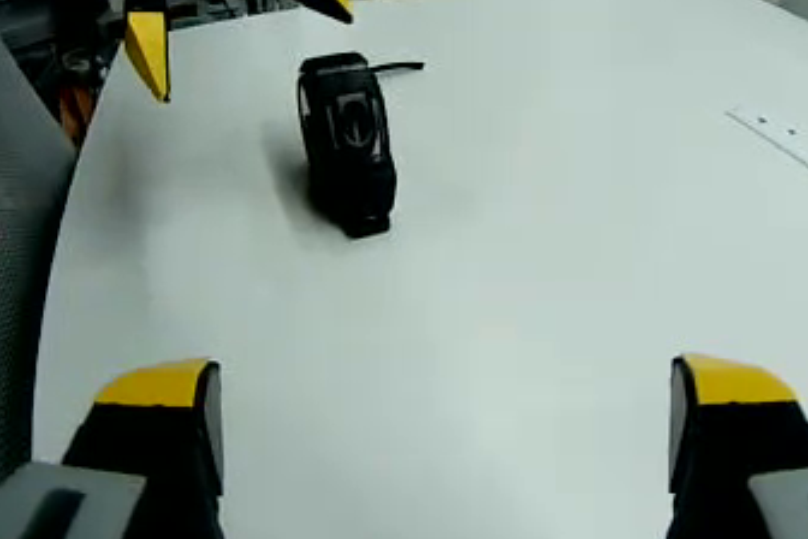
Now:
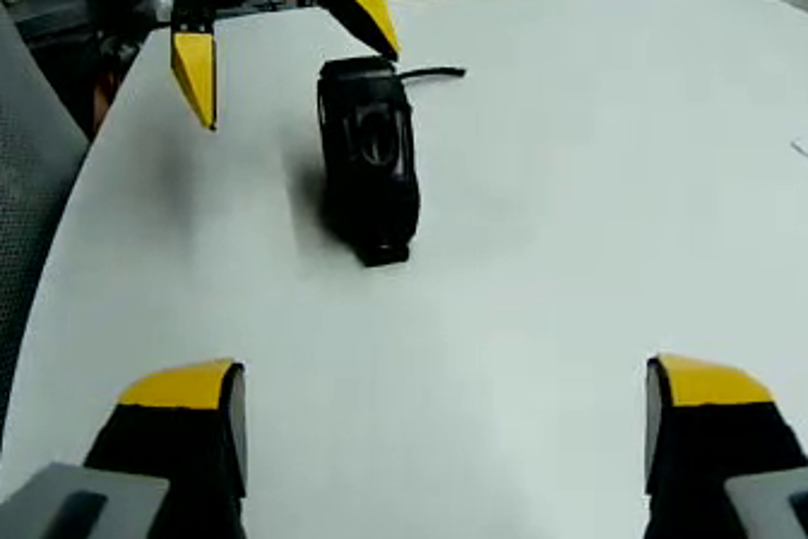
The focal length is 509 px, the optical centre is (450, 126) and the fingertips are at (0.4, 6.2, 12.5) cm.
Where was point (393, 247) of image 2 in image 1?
[378, 217]
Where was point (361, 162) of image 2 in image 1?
[345, 144]
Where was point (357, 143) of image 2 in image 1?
[339, 128]
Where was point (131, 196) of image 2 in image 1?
[121, 199]
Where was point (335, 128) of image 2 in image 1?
[317, 117]
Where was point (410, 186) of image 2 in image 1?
[386, 164]
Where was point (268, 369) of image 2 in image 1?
[254, 363]
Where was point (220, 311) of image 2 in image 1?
[214, 302]
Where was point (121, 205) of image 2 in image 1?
[113, 209]
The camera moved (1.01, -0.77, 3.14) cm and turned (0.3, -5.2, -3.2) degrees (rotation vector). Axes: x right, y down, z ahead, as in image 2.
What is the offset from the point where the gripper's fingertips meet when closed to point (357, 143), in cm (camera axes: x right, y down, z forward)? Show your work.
Same point in image 1: (339, 128)
Lens distortion: small
Corrected for the turn = (339, 128) rotated by (-0.3, 5.2, 3.2) degrees = (387, 126)
Parallax in x = 387 - 357 = 30 px
Pixels from centre = 387 - 450 = -63 px
Depth = (focal length · move right - pixels from centre · move ahead) / parallax = (509 · 1.01 - (-63) · 3.14) / 30 = (514.09 - (-197.82)) / 30 = 711.91 / 30 = 23.7 cm
Right of the camera = (x - centre x) · depth / focal length = (357 - 450) · 23.7 / 509 = -4.3 cm
Down from the camera = (y - centre y) · depth / focal length = (143 - 126) · 23.7 / 509 = 0.8 cm
From the fingertips = (right, down, depth) - fingertips = (-4.3, 0.8, 23.7) - (0.4, 6.2, 12.5) = (-4.7, -5.4, 11.2) cm
Is that point where the fingertips would close? no
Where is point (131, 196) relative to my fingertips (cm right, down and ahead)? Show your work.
Same point in image 1: (121, 199)
Lens distortion: large, but it has little effect on this depth
Corrected for the turn = (121, 199) rotated by (-0.3, 5.2, 3.2) degrees = (179, 182)
Parallax in x = 179 - 131 = 48 px
Pixels from centre = 179 - 450 = -271 px
Depth = (focal length · move right - pixels from centre · move ahead) / parallax = (509 · 1.01 - (-271) · 3.14) / 48 = (514.09 - (-850.94)) / 48 = 1365.03 / 48 = 28.4 cm
Right of the camera ≈ -21.0 cm
Down from the camera ≈ 4.5 cm
From the fingertips = (right, down, depth) - fingertips = (-21.0, 4.5, 28.4) - (0.4, 6.2, 12.5) = (-21.4, -1.7, 15.9) cm
Is that point where the fingertips would close? no
